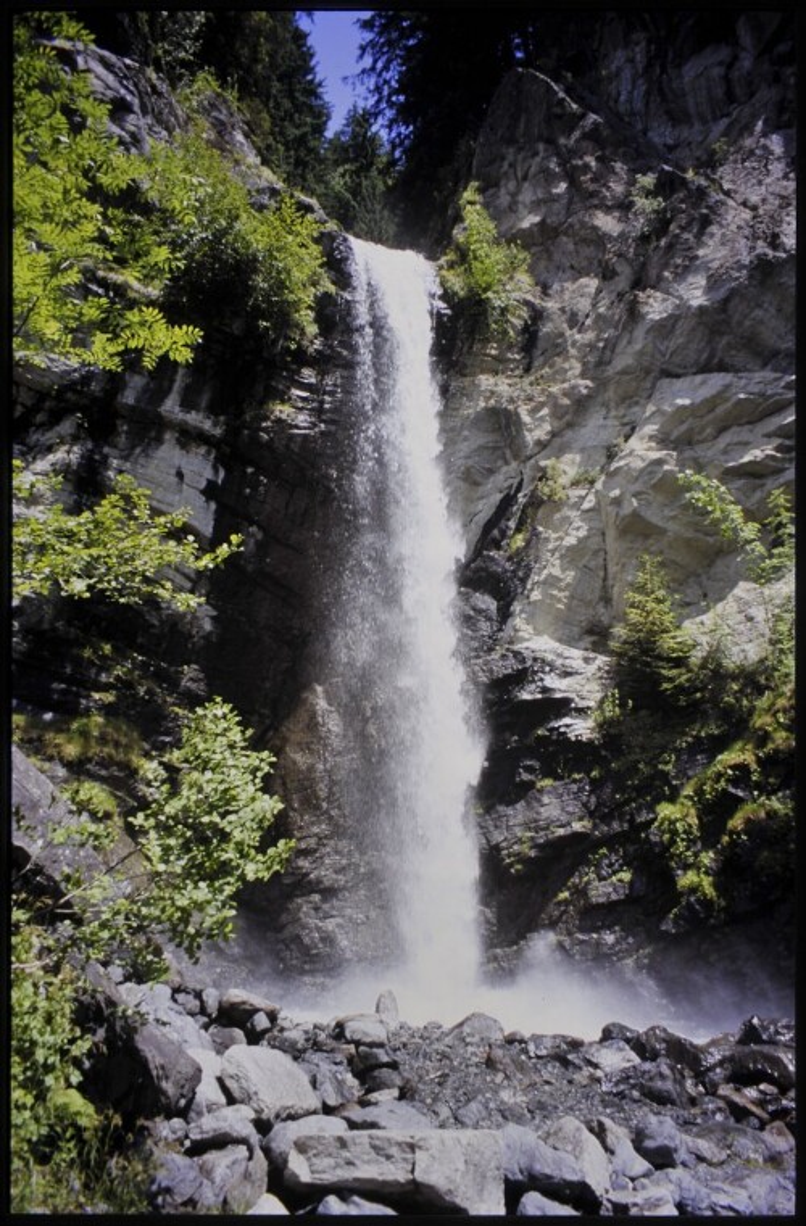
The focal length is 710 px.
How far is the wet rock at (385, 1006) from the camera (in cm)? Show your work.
Endpoints: (386, 989), (390, 1027)
Real size ≈ 29.6 cm
Size in the image = sqrt((390 - 386)^2 + (1027 - 989)^2) = 38 px
Distance = focal length * real size / size in the image = 710 * 29.6 / 38 = 553.1 cm
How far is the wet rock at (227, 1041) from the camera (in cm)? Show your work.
Endpoints: (212, 1047), (243, 1033)
Real size ≈ 21.8 cm
Size in the image = sqrt((243 - 212)^2 + (1047 - 1033)^2) = 34 px
Distance = focal length * real size / size in the image = 710 * 21.8 / 34 = 455.2 cm
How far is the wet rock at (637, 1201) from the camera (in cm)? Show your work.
Endpoints: (605, 1201), (674, 1201)
Real size ≈ 31.4 cm
Size in the image = 674 - 605 = 69 px
Distance = focal length * real size / size in the image = 710 * 31.4 / 69 = 323.1 cm
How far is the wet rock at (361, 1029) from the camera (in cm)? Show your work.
Endpoints: (334, 1029), (388, 1031)
Real size ≈ 36.2 cm
Size in the image = sqrt((388 - 334)^2 + (1031 - 1029)^2) = 54 px
Distance = focal length * real size / size in the image = 710 * 36.2 / 54 = 476.0 cm
